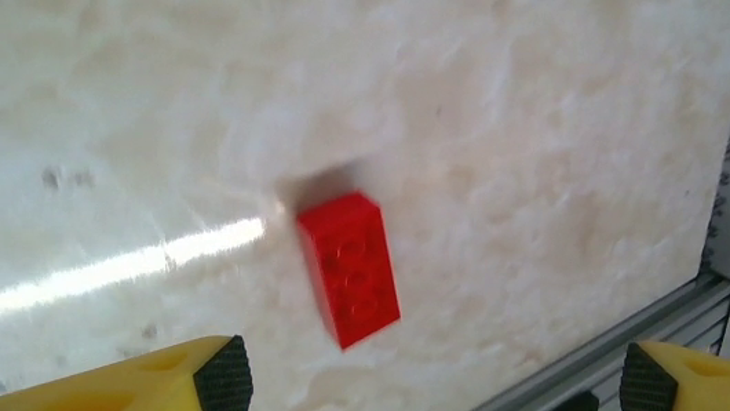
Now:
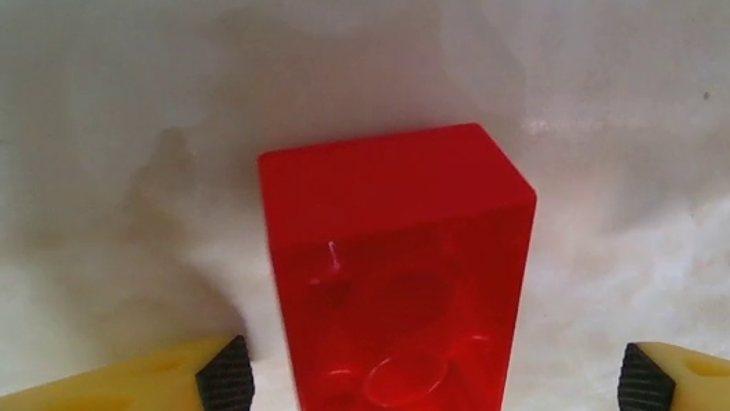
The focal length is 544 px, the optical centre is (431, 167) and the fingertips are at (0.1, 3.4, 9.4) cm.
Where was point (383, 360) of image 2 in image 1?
[349, 275]
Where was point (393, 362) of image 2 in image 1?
[350, 275]
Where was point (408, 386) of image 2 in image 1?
[357, 284]
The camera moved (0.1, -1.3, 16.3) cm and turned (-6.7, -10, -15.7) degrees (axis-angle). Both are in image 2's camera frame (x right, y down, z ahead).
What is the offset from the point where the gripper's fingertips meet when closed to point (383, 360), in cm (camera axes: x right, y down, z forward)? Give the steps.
Match in image 1: (349, 275)
Lens distortion: small
Without the rotation = (349, 275) rotated by (6.7, 10, 15.7) degrees = (427, 197)
Disparity in y = 197 - 360 = -163 px
Pixels from centre = 197 - 167 = 30 px
Depth = (focal length × move down - pixels from centre × move ahead) / disparity = (544 × (-1.3) - 30 × 16.3) / (-163) = (-707.2 - 489) / (-163) = -1196.2 / (-163) = 7.3 cm
Right of the camera = (x - centre x) × depth / focal length = (383 - 431) × 7.3 / 544 = -0.6 cm
Down from the camera = (y - centre y) × depth / focal length = (360 - 167) × 7.3 / 544 = 2.6 cm
Offset = (right, down, depth) - fingertips = (-0.6, 2.6, 7.3) - (0.1, 3.4, 9.4) = (-0.7, -0.8, -2.1) cm
Would closing now pinch that exact spot? maybe
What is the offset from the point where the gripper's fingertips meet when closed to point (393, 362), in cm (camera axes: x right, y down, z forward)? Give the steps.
Match in image 1: (350, 275)
Lens distortion: small
Without the rotation = (350, 275) rotated by (6.7, 10, 15.7) degrees = (428, 197)
Disparity in y = 197 - 362 = -165 px
Pixels from centre = 197 - 167 = 30 px
Depth = (focal length × move down - pixels from centre × move ahead) / disparity = (544 × (-1.3) - 30 × 16.3) / (-165) = (-707.2 - 489) / (-165) = -1196.2 / (-165) = 7.2 cm
Right of the camera = (x - centre x) × depth / focal length = (393 - 431) × 7.2 / 544 = -0.5 cm
Down from the camera = (y - centre y) × depth / focal length = (362 - 167) × 7.2 / 544 = 2.6 cm
Offset = (right, down, depth) - fingertips = (-0.5, 2.6, 7.2) - (0.1, 3.4, 9.4) = (-0.6, -0.8, -2.2) cm
Would closing now pinch that exact spot? maybe
